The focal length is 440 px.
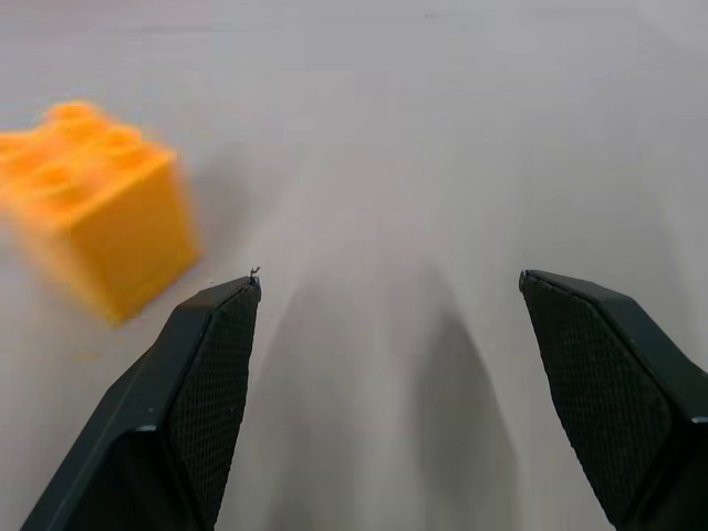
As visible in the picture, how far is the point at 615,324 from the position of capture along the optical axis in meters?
0.069

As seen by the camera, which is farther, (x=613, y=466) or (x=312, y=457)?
(x=312, y=457)

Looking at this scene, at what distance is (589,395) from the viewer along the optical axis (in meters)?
0.073

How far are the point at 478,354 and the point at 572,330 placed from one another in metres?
0.054

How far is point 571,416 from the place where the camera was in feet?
0.257

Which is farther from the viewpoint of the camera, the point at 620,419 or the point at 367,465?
the point at 367,465

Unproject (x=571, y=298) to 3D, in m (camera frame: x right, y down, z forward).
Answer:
(0.040, 0.006, 0.081)

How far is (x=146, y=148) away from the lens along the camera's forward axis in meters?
0.112

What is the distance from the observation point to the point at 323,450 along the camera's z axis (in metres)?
0.110

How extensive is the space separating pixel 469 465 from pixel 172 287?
0.099m

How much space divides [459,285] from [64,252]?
11.5 centimetres

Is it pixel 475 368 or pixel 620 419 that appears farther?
pixel 475 368

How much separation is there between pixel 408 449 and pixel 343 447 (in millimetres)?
17

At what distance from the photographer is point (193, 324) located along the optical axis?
70 millimetres

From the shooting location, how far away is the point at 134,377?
2.42 inches

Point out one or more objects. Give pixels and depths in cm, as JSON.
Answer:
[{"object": "cube", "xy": [93, 205], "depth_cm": 10.0}]

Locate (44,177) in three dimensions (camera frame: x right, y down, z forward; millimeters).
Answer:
(-74, -22, 103)

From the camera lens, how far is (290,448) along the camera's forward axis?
10.9 centimetres
